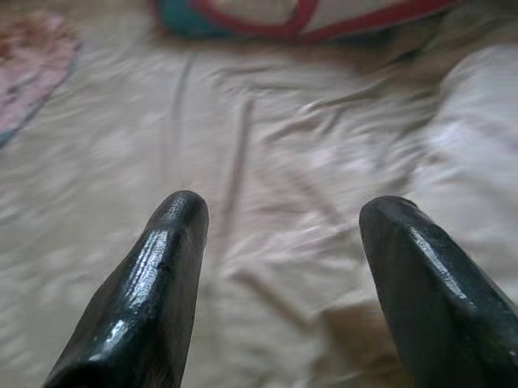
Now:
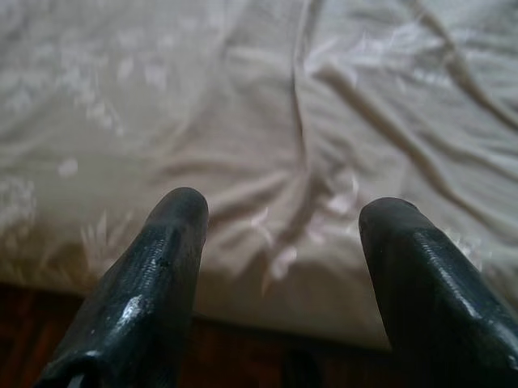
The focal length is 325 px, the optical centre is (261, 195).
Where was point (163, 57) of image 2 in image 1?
[88, 275]
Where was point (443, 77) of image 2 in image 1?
[348, 261]
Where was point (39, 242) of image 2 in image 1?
out of view
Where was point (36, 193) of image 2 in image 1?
out of view
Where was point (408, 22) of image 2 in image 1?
[310, 211]
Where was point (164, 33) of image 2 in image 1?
[92, 248]
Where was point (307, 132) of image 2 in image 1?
[228, 343]
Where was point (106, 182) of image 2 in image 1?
out of view
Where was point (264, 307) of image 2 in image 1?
out of view
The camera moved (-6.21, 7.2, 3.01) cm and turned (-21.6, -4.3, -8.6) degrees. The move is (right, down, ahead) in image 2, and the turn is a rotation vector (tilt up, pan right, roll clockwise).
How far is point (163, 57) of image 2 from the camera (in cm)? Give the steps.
Match in image 1: (88, 275)
Lens distortion: small
Without the rotation = (88, 275) rotated by (21.6, 4.3, 8.6) degrees = (119, 127)
Disparity in y = 127 - 57 = 70 px
Pixels from centre = 127 - 195 = -68 px
Depth = (focal length * move down - pixels from centre * move ahead) / disparity = (325 * 7.2 - (-68) * 3.01) / 70 = (2340 - (-204.68)) / 70 = 2544.68 / 70 = 36.4 cm
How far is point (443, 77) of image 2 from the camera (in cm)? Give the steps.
Match in image 1: (348, 261)
Lens distortion: small
Without the rotation = (348, 261) rotated by (21.6, 4.3, 8.6) degrees = (372, 152)
Disparity in y = 152 - 77 = 75 px
Pixels from centre = 152 - 195 = -43 px
Depth = (focal length * move down - pixels from centre * move ahead) / disparity = (325 * 7.2 - (-43) * 3.01) / 75 = (2340 - (-129.43)) / 75 = 2469.43 / 75 = 32.9 cm
